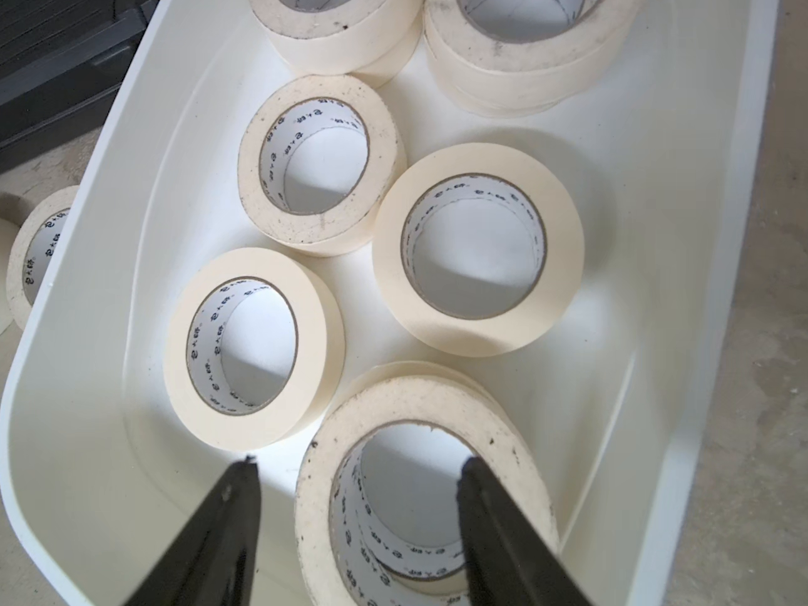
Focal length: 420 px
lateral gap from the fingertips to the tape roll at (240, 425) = left 0.069 m
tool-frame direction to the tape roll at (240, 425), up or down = down
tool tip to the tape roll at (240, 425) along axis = 0.119 m
